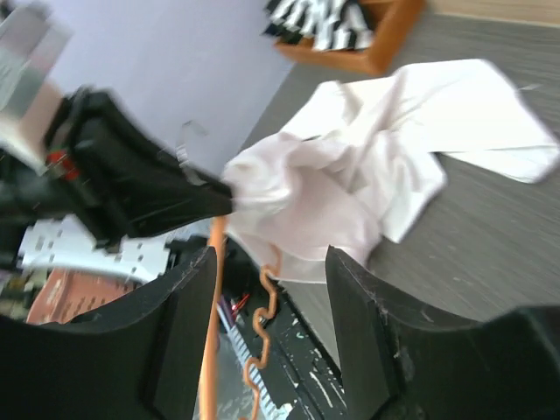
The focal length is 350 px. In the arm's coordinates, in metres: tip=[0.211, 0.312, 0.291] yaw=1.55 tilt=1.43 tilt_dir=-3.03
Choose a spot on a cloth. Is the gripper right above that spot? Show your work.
Cloth: at (346, 177)
Going straight down, the gripper lands at: (476, 333)
Offset right in the picture ≈ -0.073 m
Offset up in the picture ≈ 0.176 m
Picture right, in the arm's axes = (cos(yaw), sin(yaw)) = (cos(1.55), sin(1.55)) = (0.021, 1.000)
Picture up, in the arm's axes = (-sin(yaw), cos(yaw)) = (-1.000, 0.021)
Move = offset right * picture right + offset up * picture up = -0.073 * (0.021, 1.000) + 0.176 * (-1.000, 0.021) = (-0.178, -0.069) m
Target = tip + move = (0.211, 0.312) + (-0.178, -0.069) = (0.033, 0.243) m
Length of the move = sqrt((-0.178)^2 + (-0.069)^2) = 0.191 m
Lined up (within 0.02 m)? 0.191 >= 0.02, so no
